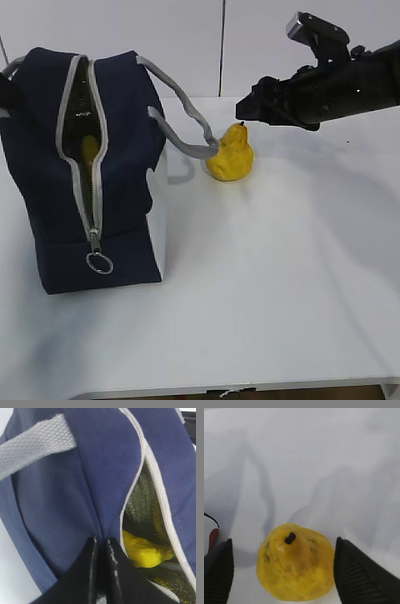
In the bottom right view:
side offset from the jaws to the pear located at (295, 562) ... 0.9 centimeters to the right
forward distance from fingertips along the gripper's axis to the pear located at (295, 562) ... 2.8 centimeters
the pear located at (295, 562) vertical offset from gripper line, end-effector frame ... 2.9 centimeters down
